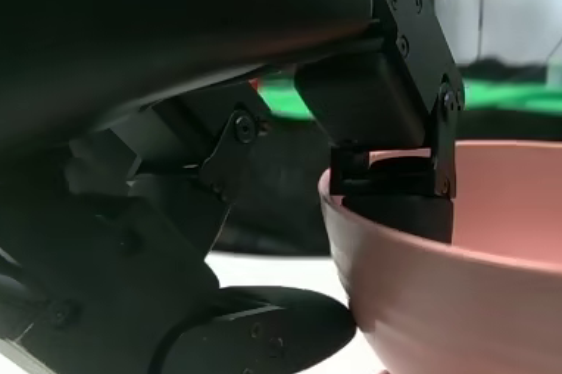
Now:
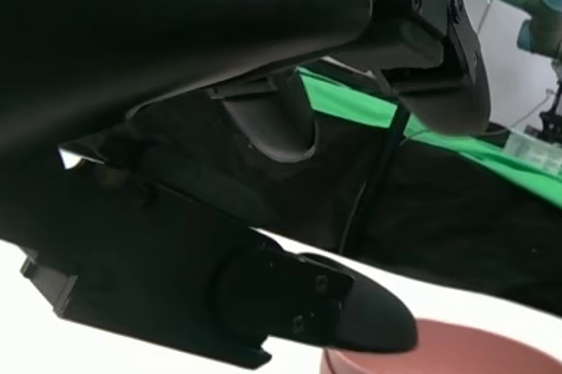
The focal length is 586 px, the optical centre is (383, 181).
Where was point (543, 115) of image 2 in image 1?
out of view
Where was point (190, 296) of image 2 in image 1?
on the gripper
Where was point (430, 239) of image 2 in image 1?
hidden
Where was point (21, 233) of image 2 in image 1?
on the gripper
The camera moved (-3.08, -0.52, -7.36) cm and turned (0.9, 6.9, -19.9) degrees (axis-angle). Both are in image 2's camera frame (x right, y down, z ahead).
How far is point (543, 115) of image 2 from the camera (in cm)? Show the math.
Match in image 1: out of view, so can't triangulate
Depth ≈ 138.5 cm
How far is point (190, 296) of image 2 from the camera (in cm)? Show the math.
Match in image 1: it moves with the camera, so can't triangulate
Depth ≈ 9.5 cm
